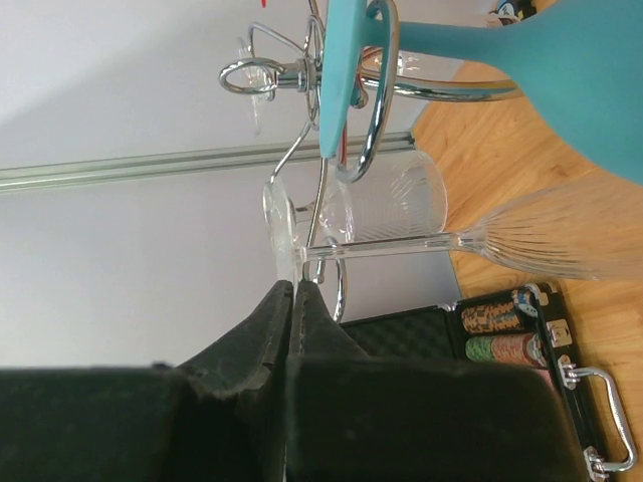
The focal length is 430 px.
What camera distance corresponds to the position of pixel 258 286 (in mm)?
766

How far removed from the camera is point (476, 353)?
62.8cm

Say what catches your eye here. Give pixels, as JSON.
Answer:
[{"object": "clear ribbed wine glass", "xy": [581, 242]}]

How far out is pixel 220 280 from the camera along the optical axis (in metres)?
0.757

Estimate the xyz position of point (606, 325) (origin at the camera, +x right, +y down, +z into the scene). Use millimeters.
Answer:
(299, 89, 459)

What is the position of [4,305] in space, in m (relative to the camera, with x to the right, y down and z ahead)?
(-0.523, 0.107, 0.688)

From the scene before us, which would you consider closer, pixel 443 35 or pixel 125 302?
pixel 443 35

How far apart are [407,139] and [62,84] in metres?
0.610

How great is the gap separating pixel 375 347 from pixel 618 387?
1.117ft

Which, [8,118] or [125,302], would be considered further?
[125,302]

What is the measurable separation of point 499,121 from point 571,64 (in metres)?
0.494

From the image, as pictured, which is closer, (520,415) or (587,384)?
(520,415)

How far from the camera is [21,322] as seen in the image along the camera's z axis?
0.685m

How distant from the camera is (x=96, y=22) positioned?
0.487 metres

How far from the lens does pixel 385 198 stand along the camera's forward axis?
281 millimetres

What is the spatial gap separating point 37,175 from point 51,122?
14.9 cm

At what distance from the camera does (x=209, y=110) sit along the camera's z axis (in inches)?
26.93

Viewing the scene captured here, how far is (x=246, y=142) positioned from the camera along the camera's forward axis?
0.794 m
